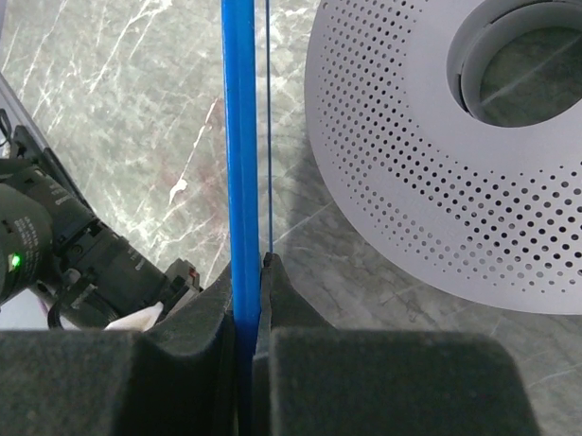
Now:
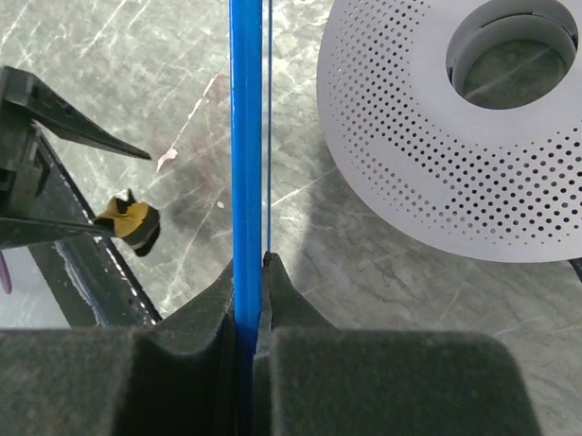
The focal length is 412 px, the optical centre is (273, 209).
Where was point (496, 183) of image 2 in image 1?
[519, 218]
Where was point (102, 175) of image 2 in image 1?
[121, 209]
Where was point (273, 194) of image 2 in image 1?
[284, 222]
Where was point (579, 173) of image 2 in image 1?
out of view
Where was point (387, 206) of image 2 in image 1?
[393, 247]
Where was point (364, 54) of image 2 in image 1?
[353, 72]
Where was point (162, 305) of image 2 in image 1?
hidden
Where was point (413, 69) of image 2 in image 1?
[408, 86]
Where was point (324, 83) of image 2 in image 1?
[312, 109]
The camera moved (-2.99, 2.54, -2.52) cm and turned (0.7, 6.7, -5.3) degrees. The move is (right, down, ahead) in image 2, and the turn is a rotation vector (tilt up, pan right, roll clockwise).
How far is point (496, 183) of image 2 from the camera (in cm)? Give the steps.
Same point in image 1: (519, 218)
Lens distortion: small
Corrected for the turn = (519, 218) rotated by (-0.7, -6.7, 5.3) degrees = (456, 242)
Shift in y = 242 - 183 = 59 px
Pixels from centre = 242 - 209 = 33 px
Depth = (focal length * move down - pixels from centre * move ahead) / shift = (412 * 2.54 - 33 * (-2.52)) / 59 = (1046.48 - (-83.16)) / 59 = 1129.64 / 59 = 19.1 cm
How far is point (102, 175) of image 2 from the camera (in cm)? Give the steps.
Same point in image 1: (121, 209)
Lens distortion: small
Corrected for the turn = (121, 209) rotated by (-0.7, -6.7, 5.3) degrees = (64, 197)
Shift in x = 64 - 102 = -38 px
Pixels from centre = 64 - 273 = -209 px
Depth = (focal length * move right - pixels from centre * move ahead) / shift = (412 * (-2.99) - (-209) * (-2.52)) / (-38) = (-1231.88 - 526.68) / (-38) = -1758.56 / (-38) = 46.3 cm
